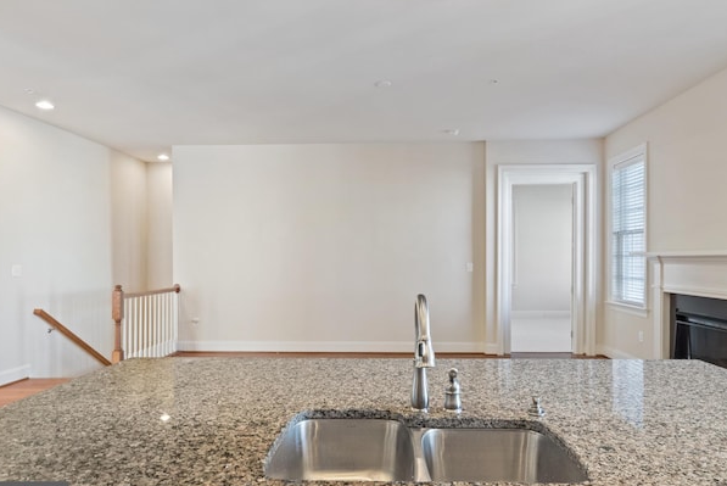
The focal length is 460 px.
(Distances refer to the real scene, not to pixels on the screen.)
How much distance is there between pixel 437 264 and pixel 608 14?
345 cm

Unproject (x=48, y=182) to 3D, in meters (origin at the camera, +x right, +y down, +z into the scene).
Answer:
(-3.32, -0.64, 4.91)

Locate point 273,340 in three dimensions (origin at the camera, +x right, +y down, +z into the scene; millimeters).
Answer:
(-1122, 1217, 5714)

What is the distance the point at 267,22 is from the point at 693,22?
2.48 metres

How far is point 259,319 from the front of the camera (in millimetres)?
5726

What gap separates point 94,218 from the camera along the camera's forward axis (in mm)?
5644

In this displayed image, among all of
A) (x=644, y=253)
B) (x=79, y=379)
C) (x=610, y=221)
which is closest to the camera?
(x=79, y=379)

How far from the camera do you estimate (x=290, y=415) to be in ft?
3.57

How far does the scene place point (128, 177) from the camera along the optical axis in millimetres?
6342

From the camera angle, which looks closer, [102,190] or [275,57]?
[275,57]

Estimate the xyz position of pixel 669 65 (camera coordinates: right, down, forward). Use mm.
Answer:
(2185, -1270, 3236)

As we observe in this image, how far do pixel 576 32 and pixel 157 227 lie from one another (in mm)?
5948

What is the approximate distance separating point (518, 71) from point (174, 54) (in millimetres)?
2426

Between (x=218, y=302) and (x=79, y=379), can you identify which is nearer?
(x=79, y=379)

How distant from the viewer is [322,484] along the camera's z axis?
768 mm

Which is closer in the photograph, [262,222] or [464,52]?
[464,52]

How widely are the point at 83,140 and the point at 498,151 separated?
488 centimetres

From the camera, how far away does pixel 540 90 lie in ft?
12.3

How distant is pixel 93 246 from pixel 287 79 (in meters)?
3.62

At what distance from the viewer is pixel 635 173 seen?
4681 millimetres

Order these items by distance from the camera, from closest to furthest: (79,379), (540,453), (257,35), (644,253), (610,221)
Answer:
(540,453), (79,379), (257,35), (644,253), (610,221)

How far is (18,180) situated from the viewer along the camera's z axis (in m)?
4.54

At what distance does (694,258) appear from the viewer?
3580 millimetres
